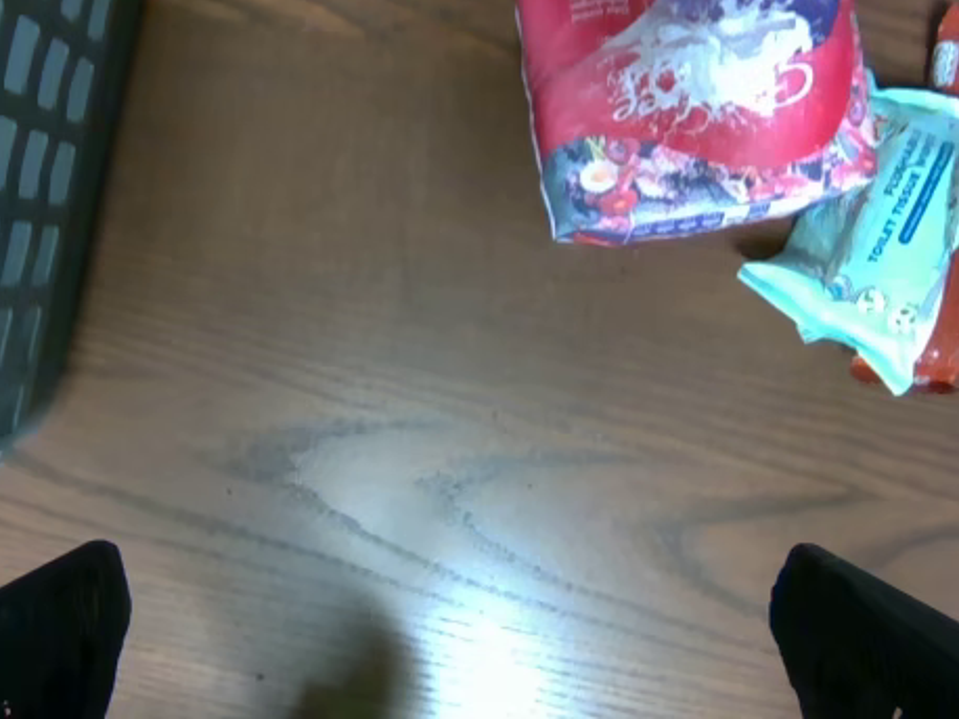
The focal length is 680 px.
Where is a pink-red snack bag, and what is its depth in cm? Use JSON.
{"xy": [698, 78], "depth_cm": 26.3}
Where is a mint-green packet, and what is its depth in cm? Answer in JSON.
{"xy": [855, 277], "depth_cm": 28.0}
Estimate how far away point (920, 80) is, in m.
0.318
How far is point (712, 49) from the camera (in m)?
0.262
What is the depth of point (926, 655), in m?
0.067
